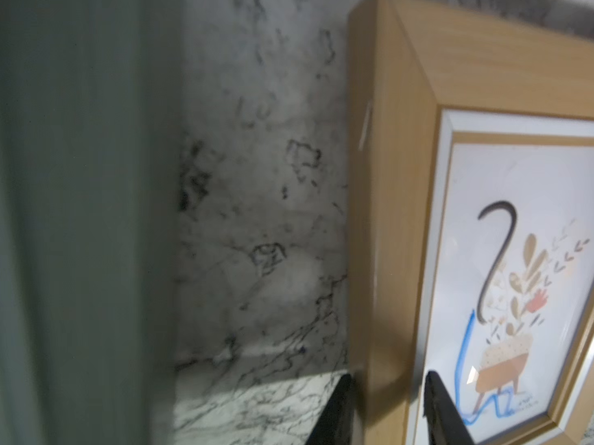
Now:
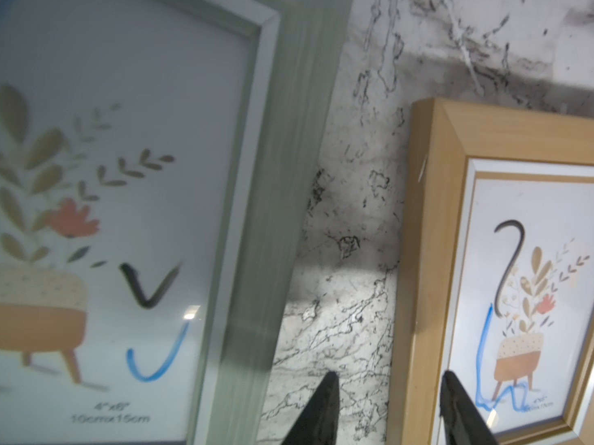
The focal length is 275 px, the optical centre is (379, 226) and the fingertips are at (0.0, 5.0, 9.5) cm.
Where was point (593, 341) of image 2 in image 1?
[586, 333]
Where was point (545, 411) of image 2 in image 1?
[530, 411]
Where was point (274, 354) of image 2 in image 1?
[177, 416]
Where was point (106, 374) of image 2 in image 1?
out of view
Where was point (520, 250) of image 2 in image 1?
[511, 240]
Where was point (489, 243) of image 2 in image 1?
[471, 234]
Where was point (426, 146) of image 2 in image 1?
[370, 88]
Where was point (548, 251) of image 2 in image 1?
[543, 238]
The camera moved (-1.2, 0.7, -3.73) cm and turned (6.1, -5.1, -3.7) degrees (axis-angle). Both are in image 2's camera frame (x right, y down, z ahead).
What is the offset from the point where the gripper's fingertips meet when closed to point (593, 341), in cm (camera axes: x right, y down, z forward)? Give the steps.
Same point in image 1: (586, 333)
Lens distortion: small
With the camera's turn undone = (586, 333) rotated by (-6.1, 5.1, 3.7) degrees = (631, 395)
Parallax in y = 395 - 341 = 54 px
Pixels from centre = 395 - 226 = 169 px
Depth = (focal length × move down - pixels from centre × move ahead) / parallax = (275 × 0.7 - 169 × (-3.73)) / 54 = (192.5 - (-630.37)) / 54 = 822.87 / 54 = 15.2 cm
Right of the camera ≈ 11.8 cm
Down from the camera ≈ 6.0 cm
Offset = (right, down, depth) - fingertips = (11.8, 6.0, 15.2) - (0.0, 5.0, 9.5) = (11.8, 1.0, 5.7) cm
Would closing now pinch that exact spot? no
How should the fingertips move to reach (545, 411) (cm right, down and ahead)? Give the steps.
Same point in image 1: (530, 411)
Lens distortion: small
With the camera's turn undone = (530, 411) rotated by (-6.1, 5.1, 3.7) degrees = (564, 482)
Parallax in y = 482 - 411 = 71 px
Pixels from centre = 482 - 226 = 256 px
Depth = (focal length × move down - pixels from centre × move ahead) / parallax = (275 × 0.7 - 256 × (-3.73)) / 71 = (192.5 - (-954.88)) / 71 = 1147.38 / 71 = 16.2 cm
Right of the camera ≈ 9.8 cm
Down from the camera ≈ 10.2 cm
Offset = (right, down, depth) - fingertips = (9.8, 10.2, 16.2) - (0.0, 5.0, 9.5) = (9.8, 5.2, 6.7) cm
Would closing now pinch that exact spot? no
